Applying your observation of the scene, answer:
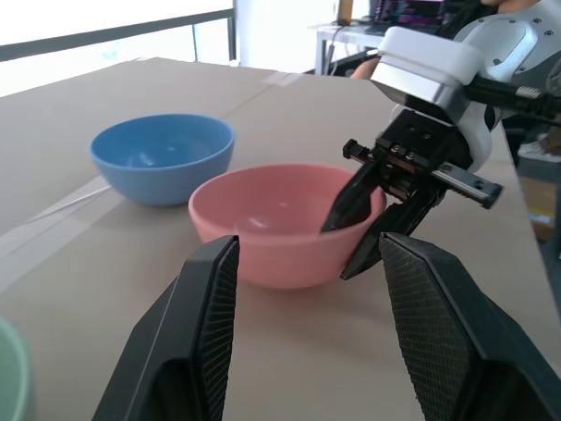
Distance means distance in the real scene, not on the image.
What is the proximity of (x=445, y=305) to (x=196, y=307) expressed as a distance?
0.046 m

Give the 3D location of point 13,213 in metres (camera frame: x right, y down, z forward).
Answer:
(-0.261, 0.003, 0.350)

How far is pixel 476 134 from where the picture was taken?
0.225 metres

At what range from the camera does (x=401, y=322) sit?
0.291 ft

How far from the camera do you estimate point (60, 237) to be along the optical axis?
322 mm

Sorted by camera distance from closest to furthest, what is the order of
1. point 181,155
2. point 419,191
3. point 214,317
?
point 214,317, point 419,191, point 181,155

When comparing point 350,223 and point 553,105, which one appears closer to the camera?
point 553,105

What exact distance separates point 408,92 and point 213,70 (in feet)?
2.266

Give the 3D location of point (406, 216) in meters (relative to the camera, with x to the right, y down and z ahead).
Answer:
(0.078, 0.004, 0.227)

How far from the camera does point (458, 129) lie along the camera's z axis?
220 millimetres

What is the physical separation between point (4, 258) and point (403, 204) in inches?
12.51

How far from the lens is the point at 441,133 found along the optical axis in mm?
217

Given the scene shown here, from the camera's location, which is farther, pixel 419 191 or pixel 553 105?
pixel 419 191

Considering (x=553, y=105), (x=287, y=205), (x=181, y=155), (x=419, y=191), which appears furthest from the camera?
(x=181, y=155)

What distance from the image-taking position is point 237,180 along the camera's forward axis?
0.313 meters

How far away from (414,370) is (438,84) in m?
0.153

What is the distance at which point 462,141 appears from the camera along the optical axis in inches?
8.90

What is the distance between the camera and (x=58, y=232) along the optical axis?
32.6 cm

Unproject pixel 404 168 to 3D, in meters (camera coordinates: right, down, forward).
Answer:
(0.078, -0.026, 0.229)

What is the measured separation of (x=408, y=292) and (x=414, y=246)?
0.44 inches

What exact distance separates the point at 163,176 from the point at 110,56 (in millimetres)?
917

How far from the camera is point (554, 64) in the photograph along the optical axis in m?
0.226

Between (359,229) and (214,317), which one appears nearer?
(214,317)
